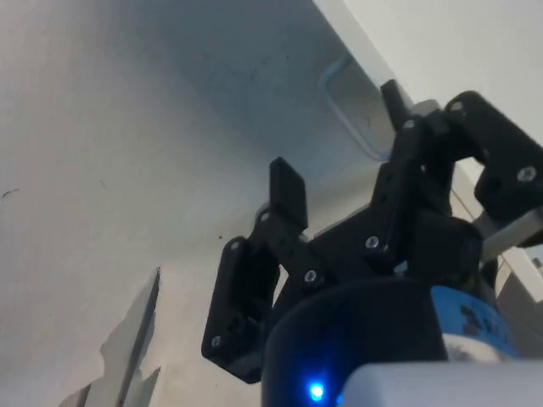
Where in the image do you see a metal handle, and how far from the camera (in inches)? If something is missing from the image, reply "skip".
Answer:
(350,128), 20.7 inches
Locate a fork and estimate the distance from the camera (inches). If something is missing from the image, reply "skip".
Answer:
skip
